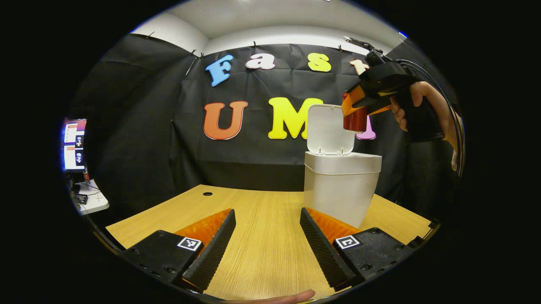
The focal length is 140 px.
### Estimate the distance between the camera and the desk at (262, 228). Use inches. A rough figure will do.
14 inches.

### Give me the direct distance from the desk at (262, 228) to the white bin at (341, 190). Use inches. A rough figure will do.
10 inches.

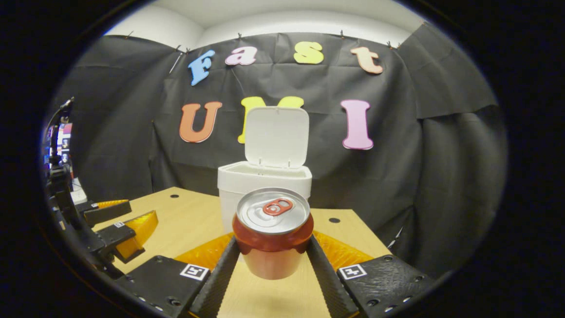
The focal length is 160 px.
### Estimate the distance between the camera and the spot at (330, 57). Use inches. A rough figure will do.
30 inches.

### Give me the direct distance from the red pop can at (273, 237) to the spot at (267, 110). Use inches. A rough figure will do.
17 inches.

